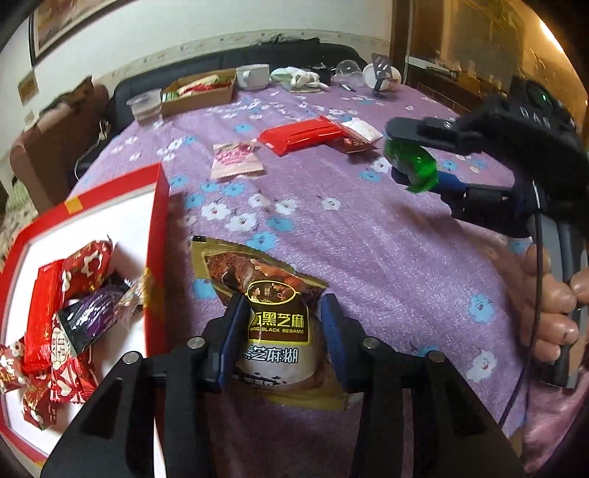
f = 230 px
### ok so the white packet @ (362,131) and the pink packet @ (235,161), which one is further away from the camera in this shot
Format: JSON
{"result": "white packet"}

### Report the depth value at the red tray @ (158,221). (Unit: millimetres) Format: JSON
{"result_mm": 149}

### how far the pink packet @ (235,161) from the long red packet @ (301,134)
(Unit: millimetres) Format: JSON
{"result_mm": 99}

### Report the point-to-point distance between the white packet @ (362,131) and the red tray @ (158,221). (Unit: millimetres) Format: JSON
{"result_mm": 273}

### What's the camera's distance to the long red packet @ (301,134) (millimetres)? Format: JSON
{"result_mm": 262}

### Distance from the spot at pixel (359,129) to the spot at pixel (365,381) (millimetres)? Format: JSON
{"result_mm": 302}

